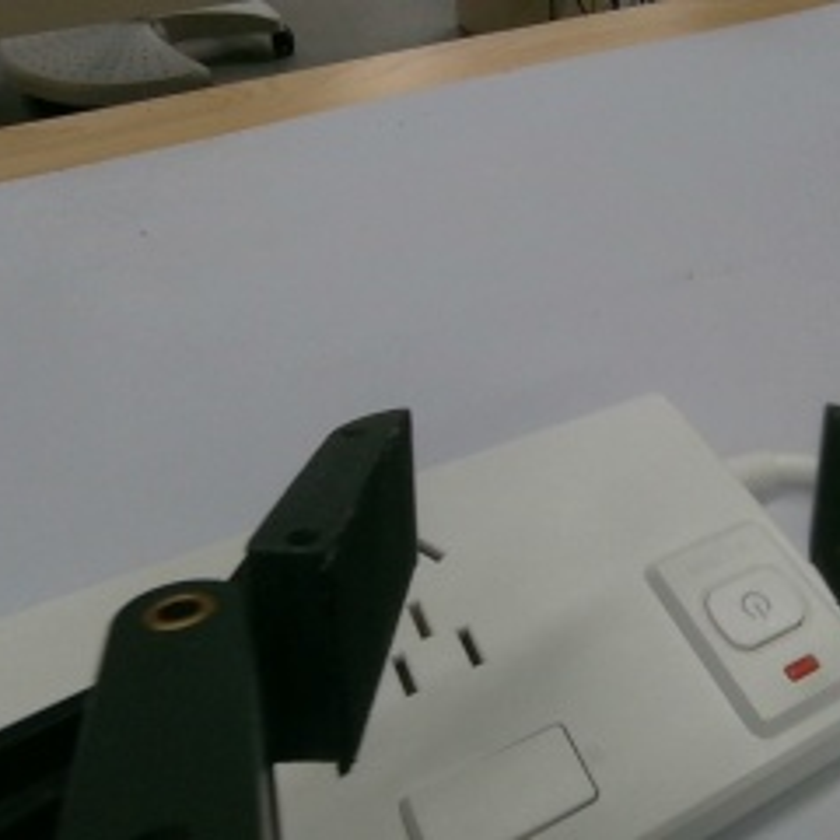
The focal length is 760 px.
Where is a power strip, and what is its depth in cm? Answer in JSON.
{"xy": [565, 540], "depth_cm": 15.6}
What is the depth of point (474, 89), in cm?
35.1
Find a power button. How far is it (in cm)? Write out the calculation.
Pixel: (747, 614)
Edges: (745, 576), (771, 641)
Size in pixels = sqrt((771 - 745)^2 + (641 - 576)^2) = 70 px
Real size ≈ 1.3 cm
Distance from the camera = focal length * real size / size in pixels = 760 * 1.3 / 70 = 14.1 cm
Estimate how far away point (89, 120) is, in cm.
35.8
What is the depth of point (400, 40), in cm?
184.8
